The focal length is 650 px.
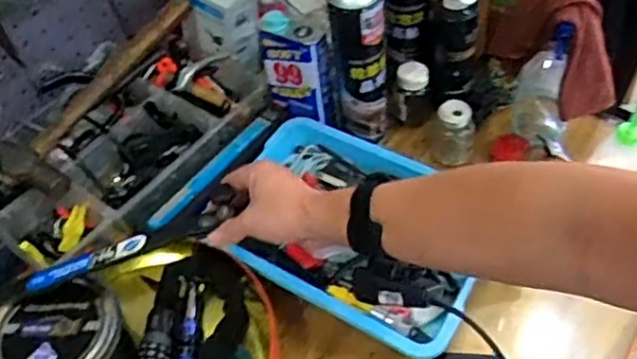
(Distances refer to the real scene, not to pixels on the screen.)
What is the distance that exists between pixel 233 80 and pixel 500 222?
1.905ft

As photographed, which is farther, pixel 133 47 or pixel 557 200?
pixel 133 47

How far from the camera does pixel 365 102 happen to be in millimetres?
838

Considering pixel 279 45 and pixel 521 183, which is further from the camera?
pixel 279 45

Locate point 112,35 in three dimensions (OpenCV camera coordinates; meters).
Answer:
(-0.296, -0.208, 0.933)

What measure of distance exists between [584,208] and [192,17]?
27.44 inches

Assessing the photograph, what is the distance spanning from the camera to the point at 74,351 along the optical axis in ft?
2.111

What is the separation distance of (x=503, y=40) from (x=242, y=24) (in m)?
0.356

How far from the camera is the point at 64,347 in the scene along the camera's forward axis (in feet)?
2.132

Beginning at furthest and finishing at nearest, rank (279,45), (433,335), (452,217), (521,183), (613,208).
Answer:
(279,45) → (433,335) → (452,217) → (521,183) → (613,208)

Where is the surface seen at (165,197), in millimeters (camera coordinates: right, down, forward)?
(-196, 21, 849)

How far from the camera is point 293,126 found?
0.872 metres

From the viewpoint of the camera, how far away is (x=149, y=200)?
835 millimetres

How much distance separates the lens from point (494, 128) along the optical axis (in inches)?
35.94

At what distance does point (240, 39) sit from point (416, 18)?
0.826 ft

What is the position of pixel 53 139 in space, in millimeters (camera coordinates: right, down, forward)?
(-327, -51, 816)

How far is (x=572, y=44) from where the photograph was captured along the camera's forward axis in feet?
2.427

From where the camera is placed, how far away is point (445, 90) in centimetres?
88.7

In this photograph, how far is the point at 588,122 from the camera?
891mm

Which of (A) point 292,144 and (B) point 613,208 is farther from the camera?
(A) point 292,144

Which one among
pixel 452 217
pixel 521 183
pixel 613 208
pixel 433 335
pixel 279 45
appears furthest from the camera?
pixel 279 45

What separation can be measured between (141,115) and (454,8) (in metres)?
0.440
